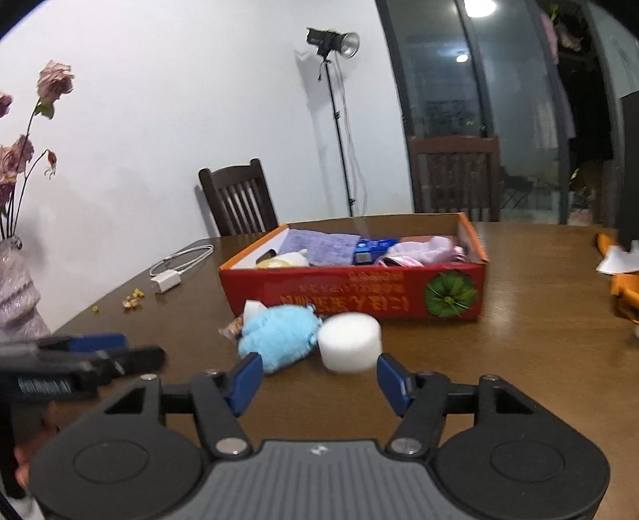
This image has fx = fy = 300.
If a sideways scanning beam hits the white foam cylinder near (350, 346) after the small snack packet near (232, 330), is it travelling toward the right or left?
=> Right
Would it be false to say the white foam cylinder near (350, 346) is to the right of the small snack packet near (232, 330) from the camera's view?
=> No
